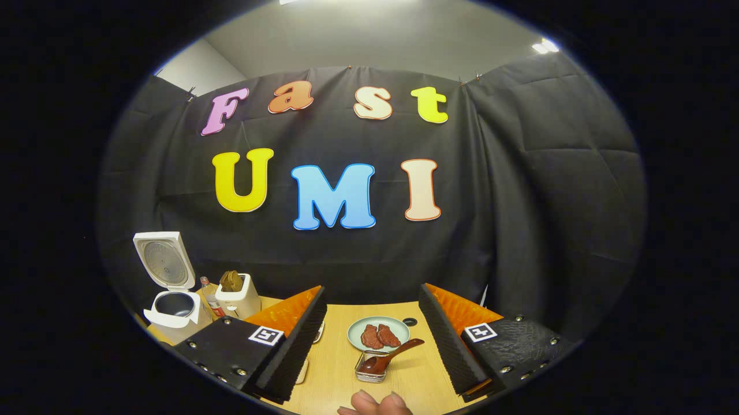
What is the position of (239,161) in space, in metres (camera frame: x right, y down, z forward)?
(-0.586, -0.257, 0.649)

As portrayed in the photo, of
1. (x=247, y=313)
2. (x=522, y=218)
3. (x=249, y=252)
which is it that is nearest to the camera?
(x=247, y=313)

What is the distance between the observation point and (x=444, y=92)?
774 millimetres

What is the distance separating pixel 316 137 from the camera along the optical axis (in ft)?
2.312

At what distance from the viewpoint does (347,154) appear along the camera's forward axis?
0.729 meters

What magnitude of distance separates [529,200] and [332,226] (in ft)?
2.776

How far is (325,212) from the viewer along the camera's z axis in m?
0.733

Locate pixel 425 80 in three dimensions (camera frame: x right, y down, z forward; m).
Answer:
(0.311, -0.846, 0.760)

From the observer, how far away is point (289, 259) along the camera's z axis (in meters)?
0.722

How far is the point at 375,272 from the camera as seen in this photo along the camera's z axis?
76.7cm

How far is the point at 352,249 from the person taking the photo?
0.753 m

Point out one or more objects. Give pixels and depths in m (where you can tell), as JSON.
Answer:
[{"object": "white toaster", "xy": [240, 298], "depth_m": 0.413}, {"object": "small wire rack", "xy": [371, 371]}, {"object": "plate", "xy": [355, 334], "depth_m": 0.473}, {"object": "dark wooden spoon", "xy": [393, 354]}, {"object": "pale dish", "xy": [302, 371]}, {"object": "small bottle", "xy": [208, 295]}]

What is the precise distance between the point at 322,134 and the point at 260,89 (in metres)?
0.524

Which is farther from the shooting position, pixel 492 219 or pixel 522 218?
pixel 492 219

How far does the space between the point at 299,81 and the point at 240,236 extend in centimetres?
91.1

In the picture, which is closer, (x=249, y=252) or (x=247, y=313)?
(x=247, y=313)

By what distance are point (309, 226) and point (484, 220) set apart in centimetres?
77.9

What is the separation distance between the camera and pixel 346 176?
735 mm
